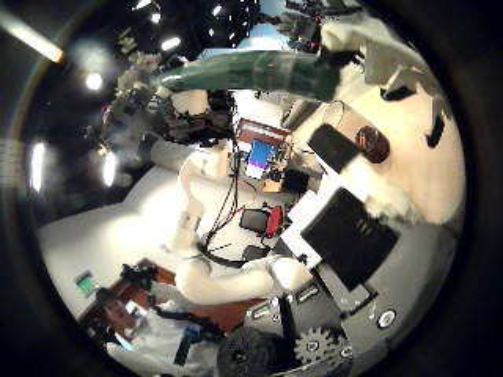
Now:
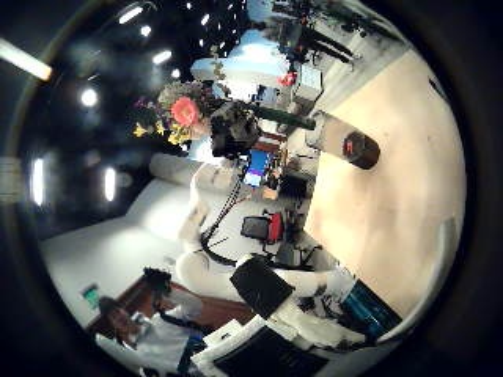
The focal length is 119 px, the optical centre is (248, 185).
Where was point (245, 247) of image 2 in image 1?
[243, 239]
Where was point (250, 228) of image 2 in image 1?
[249, 221]
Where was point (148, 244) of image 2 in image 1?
[146, 231]
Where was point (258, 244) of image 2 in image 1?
[256, 236]
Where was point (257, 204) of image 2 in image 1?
[257, 197]
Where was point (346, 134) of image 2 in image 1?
[360, 127]
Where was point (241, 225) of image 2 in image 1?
[239, 217]
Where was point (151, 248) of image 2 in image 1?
[149, 236]
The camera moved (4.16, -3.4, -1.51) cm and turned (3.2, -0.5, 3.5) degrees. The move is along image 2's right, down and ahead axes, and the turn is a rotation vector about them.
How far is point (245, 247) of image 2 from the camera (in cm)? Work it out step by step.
Match in image 1: (243, 239)
Lens distortion: small
Without the rotation = (243, 239) rotated by (-3.2, 0.5, -3.5) degrees = (248, 247)
Parallax in x = 248 - 245 = 3 px, too small to triangulate
Depth by eye ~ 198.3 cm
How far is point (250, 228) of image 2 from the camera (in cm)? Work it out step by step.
Match in image 1: (249, 221)
Lens distortion: small
Without the rotation = (249, 221) rotated by (-3.2, 0.5, -3.5) degrees = (253, 228)
Parallax in x = 253 - 250 = 3 px, too small to triangulate
Depth by eye ~ 216.1 cm
